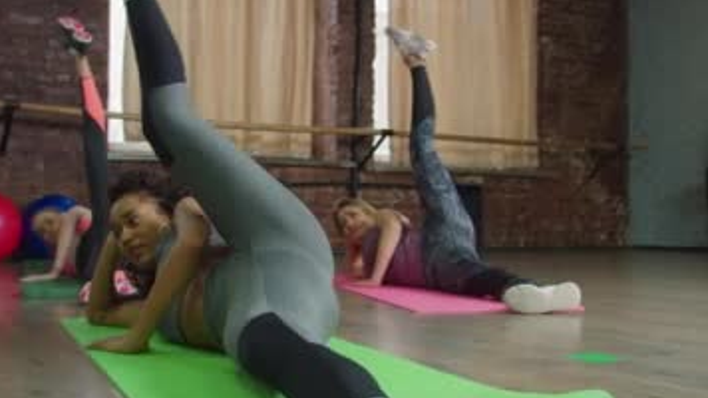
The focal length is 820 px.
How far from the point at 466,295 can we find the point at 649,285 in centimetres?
108

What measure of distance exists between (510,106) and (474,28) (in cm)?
69

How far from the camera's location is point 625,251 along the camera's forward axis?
656cm

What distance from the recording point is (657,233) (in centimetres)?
719

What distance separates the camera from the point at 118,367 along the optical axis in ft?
5.34

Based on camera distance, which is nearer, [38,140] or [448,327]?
[448,327]

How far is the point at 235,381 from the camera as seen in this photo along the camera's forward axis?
150 centimetres

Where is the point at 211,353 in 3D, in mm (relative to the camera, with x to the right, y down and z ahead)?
(-316, 342, 1807)

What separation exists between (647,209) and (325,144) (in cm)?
309

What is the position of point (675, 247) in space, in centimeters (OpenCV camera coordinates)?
(262, 40, 694)

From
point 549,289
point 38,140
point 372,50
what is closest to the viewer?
point 549,289

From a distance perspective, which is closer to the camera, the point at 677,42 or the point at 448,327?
the point at 448,327

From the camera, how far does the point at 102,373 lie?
1620 mm

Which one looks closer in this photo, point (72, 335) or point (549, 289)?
point (72, 335)

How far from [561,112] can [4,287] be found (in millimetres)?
5061

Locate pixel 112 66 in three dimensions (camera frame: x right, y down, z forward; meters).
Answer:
(-1.57, -0.86, 5.27)

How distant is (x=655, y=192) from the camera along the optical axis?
23.7 feet

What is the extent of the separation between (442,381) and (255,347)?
1.30 feet

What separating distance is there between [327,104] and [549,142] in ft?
6.33

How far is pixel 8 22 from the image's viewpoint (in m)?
4.90

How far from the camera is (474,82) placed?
6598 mm

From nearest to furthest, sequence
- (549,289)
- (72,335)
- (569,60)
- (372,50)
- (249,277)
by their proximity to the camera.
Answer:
(249,277), (72,335), (549,289), (372,50), (569,60)

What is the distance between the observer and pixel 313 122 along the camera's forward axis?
5982 millimetres
